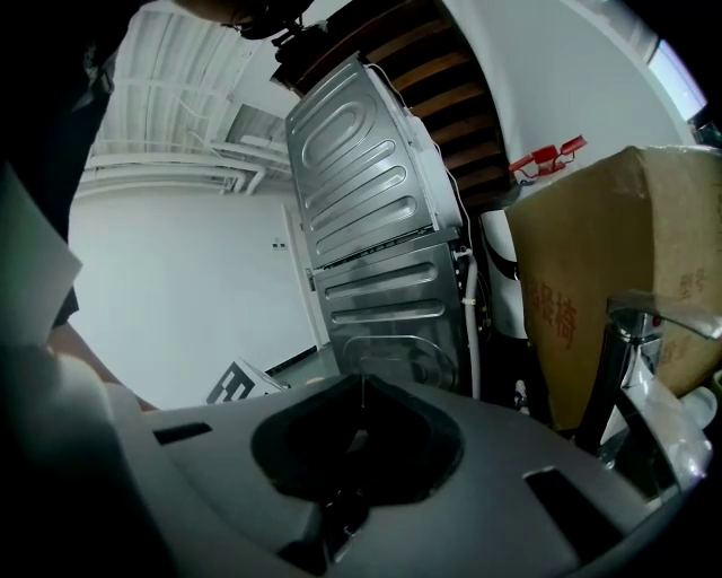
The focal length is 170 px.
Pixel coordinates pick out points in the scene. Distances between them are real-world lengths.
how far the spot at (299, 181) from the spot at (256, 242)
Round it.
Around 158cm
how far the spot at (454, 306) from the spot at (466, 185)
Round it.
Around 172cm
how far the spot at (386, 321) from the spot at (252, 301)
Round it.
Around 175cm
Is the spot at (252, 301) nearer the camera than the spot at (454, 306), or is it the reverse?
The spot at (454, 306)
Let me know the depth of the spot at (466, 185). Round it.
Around 143cm
